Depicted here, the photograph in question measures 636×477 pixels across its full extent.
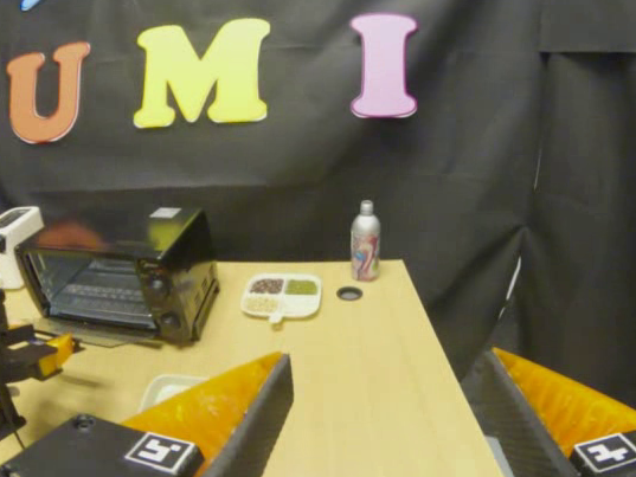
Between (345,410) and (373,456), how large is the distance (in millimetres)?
98

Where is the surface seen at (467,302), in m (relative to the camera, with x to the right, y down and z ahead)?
(0.467, 0.239, 1.123)

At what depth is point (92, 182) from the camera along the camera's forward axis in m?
0.963

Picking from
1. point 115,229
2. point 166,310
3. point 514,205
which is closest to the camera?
point 166,310

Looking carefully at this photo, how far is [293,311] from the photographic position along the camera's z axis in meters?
0.721

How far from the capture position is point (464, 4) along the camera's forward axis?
0.732 metres

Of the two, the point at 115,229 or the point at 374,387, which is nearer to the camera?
the point at 374,387

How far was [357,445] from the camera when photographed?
430 millimetres

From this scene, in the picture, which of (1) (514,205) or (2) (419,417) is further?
(1) (514,205)

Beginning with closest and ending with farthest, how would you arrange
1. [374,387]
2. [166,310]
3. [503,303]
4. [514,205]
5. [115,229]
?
[374,387] < [166,310] < [115,229] < [514,205] < [503,303]

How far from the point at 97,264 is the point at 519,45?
1.272m

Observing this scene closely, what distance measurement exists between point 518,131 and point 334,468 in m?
0.964

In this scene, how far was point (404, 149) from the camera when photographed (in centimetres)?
92.5

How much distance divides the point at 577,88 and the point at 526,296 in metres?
0.694

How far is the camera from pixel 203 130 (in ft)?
2.987

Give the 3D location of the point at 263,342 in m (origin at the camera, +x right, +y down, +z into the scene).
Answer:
(-0.102, 0.211, 0.653)

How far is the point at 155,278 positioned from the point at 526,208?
38.08 inches

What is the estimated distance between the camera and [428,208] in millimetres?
992

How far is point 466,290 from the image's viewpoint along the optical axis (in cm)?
110.1

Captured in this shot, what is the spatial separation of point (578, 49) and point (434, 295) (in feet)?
2.928

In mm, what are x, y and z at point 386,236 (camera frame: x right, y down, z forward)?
(188, -7, 1029)

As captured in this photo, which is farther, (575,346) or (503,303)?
(503,303)

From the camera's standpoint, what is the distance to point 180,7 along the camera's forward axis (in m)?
0.767
